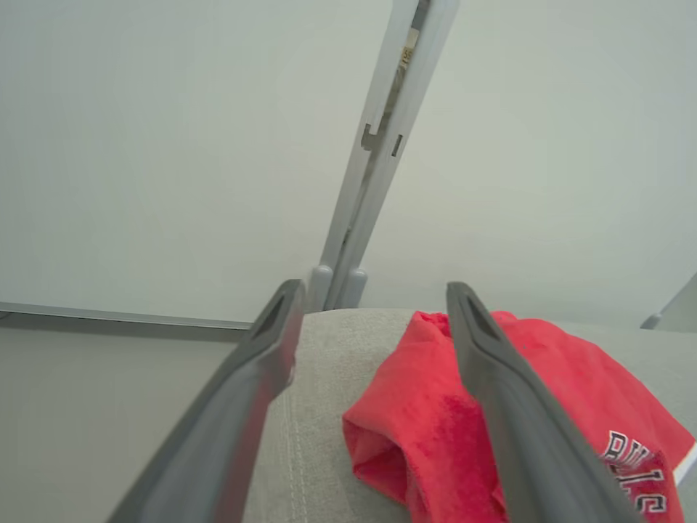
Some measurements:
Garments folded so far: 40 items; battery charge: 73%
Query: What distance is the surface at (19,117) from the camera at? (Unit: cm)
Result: 41.7
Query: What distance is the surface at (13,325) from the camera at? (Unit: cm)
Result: 59.5
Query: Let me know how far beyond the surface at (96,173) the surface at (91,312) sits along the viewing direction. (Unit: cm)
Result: 11.7
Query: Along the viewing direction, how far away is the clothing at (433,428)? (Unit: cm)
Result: 15.8
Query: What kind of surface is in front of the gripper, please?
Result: It is a light grey, fabric-like surface with pale panels behind it.
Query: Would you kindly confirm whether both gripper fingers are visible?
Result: Yes, both are visible.
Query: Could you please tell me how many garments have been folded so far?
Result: 40 items
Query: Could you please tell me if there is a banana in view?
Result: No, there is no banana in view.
